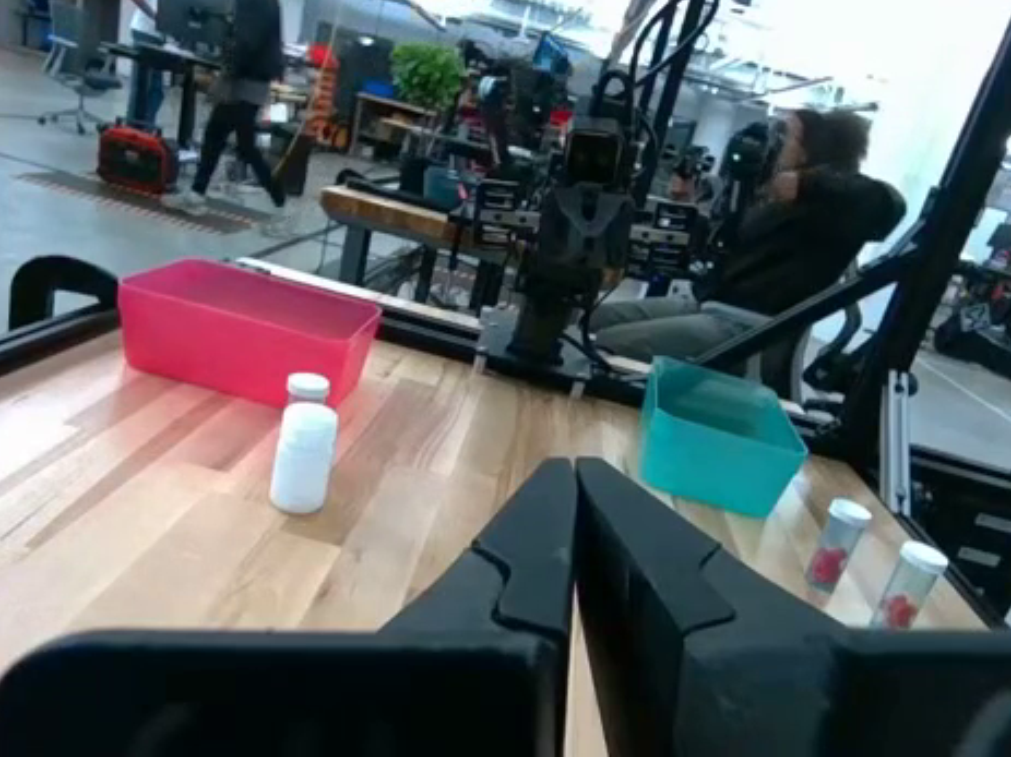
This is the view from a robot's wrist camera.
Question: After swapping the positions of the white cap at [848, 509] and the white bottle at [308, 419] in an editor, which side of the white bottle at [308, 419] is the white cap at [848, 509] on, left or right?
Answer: Left.

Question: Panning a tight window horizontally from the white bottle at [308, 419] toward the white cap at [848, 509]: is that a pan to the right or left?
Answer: Right.

